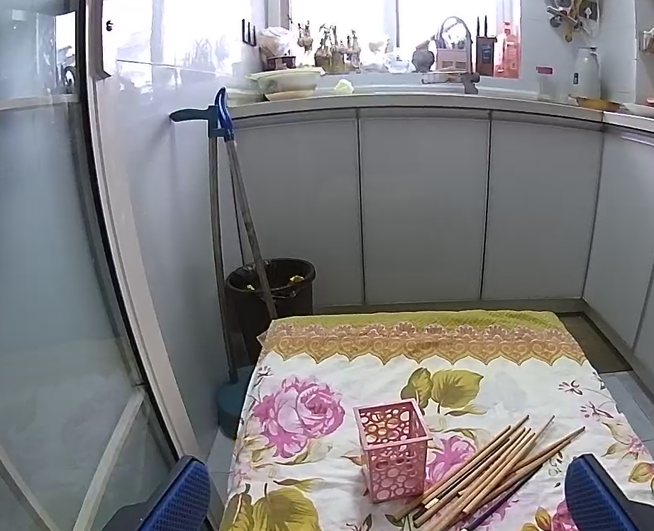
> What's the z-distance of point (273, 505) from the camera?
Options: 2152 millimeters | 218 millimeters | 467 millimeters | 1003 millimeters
467 millimeters
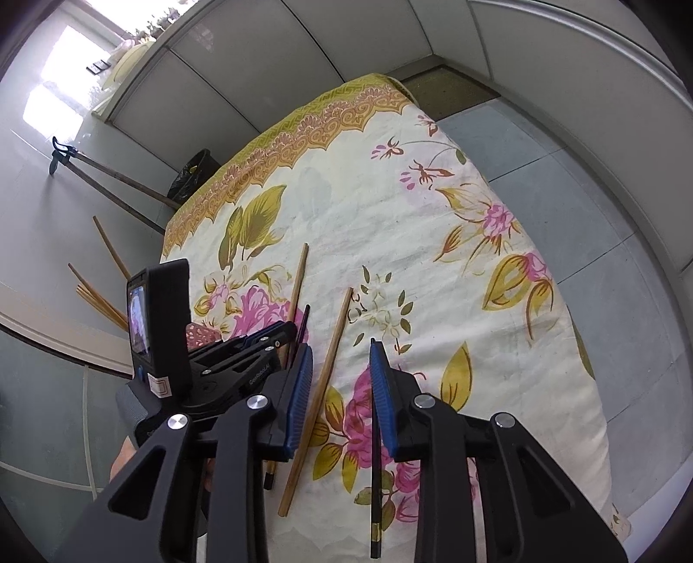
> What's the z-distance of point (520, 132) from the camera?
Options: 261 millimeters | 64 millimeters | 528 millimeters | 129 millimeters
528 millimeters
